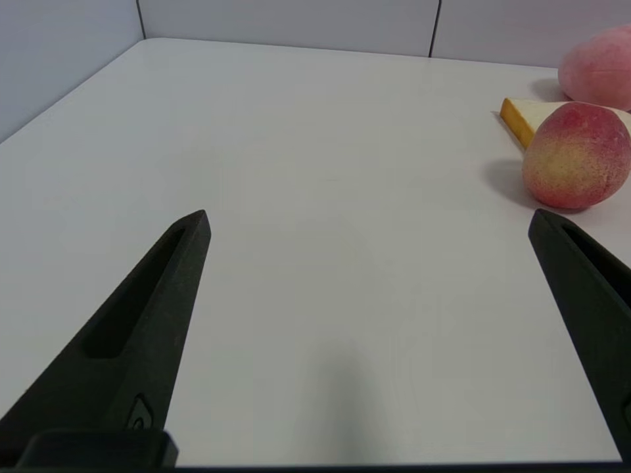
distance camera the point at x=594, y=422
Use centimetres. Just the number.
18.6
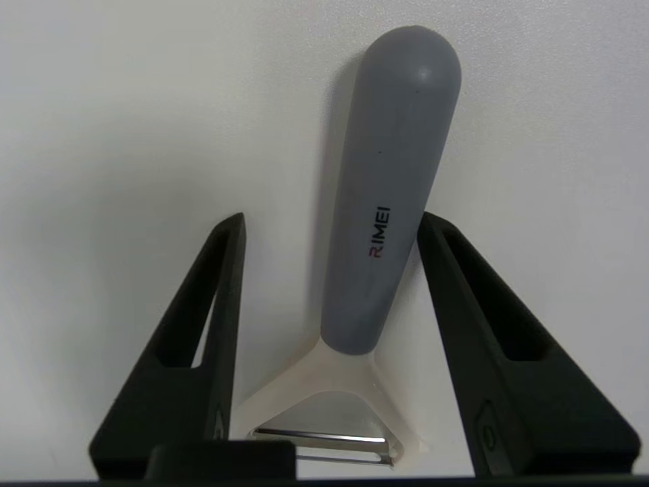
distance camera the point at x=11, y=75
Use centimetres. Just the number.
10.4
